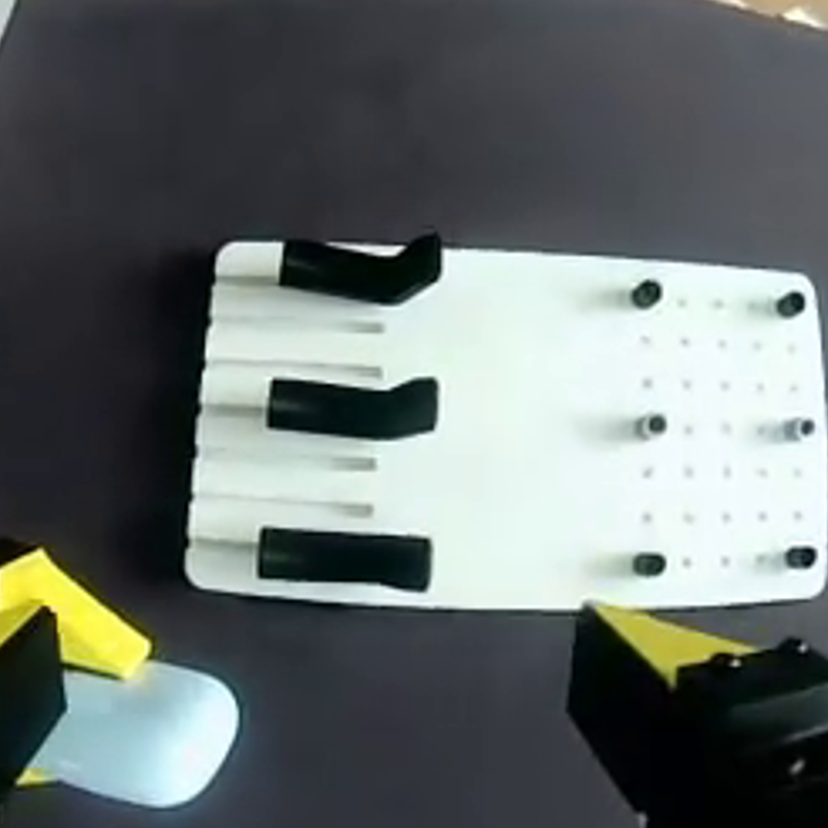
- Horizontal direction for moving the board seen at (718, 442) to the case seen at (149, 738)? (left/right)
- left
- Toward the board seen at (718, 442), does the case seen at (149, 738) need to move up or down in the image?
- up
- Is the board seen at (718, 442) narrower than 0.07 m or not? (yes/no)
- no
